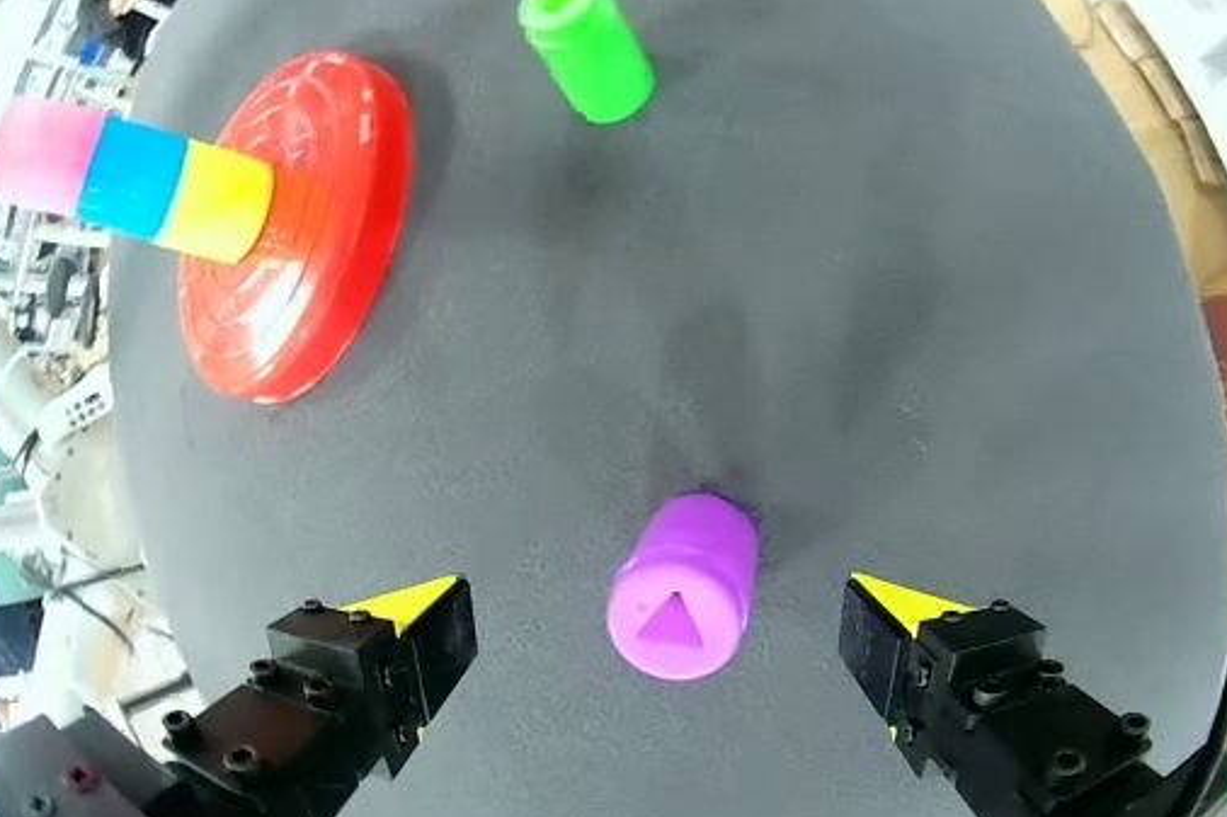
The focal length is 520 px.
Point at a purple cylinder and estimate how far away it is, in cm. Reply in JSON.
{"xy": [682, 587], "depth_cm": 10.1}
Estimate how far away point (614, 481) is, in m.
0.162
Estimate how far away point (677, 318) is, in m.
0.155
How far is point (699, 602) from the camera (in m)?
0.100
